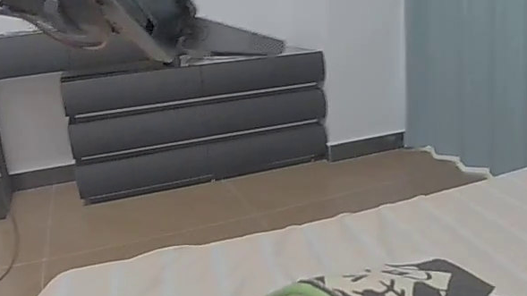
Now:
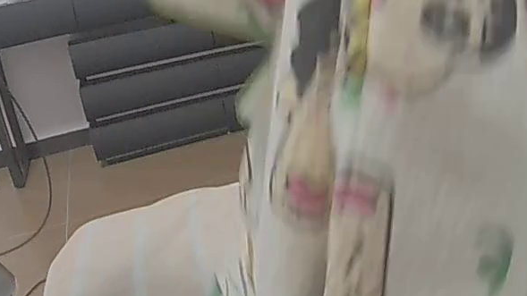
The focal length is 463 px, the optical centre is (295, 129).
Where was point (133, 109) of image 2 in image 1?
[118, 150]
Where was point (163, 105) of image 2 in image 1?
[149, 148]
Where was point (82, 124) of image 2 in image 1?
[68, 161]
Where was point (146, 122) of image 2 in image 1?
[131, 164]
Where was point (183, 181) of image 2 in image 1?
[164, 226]
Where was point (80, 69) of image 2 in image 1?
[70, 106]
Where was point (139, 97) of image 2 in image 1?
[126, 139]
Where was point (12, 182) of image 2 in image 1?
out of view
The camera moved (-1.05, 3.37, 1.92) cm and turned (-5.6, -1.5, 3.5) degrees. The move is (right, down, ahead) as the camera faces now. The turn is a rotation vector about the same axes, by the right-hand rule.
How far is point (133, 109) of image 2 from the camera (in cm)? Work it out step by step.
In image 1: (118, 150)
Lens distortion: too large to triangulate
Depth ≈ 190.9 cm
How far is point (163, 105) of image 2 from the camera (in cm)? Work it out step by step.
In image 1: (149, 148)
Lens distortion: small
Without the rotation = (149, 148) rotated by (5.6, 1.5, -3.5) degrees = (162, 111)
Disparity in y = 111 - 105 = 6 px, too small to triangulate
Depth ≈ 196.5 cm
